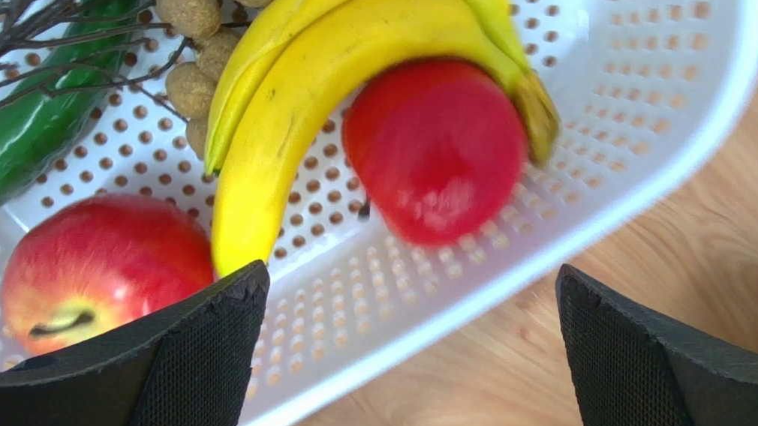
Facing the camera, which way do I nudge the blurred red apple so it gets nearer the banana, my right or left?
(1) left (2) right
2
Picture this frame reflected across its horizontal center line. On which side of the blurred red apple, left or right, does the banana land?
(1) right (2) left
2
